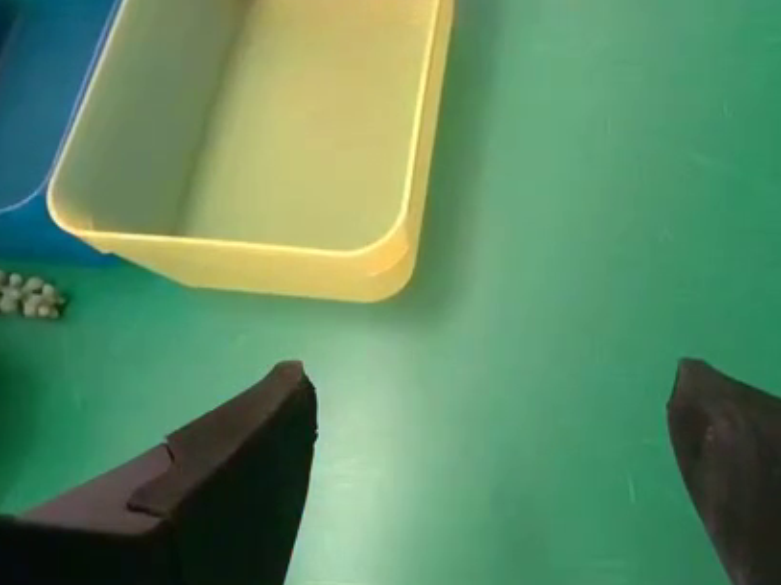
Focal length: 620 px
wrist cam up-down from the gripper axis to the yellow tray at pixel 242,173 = 0.4 cm up
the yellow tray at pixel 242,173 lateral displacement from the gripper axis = 10.5 cm left
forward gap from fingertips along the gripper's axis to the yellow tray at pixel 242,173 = 21.0 cm
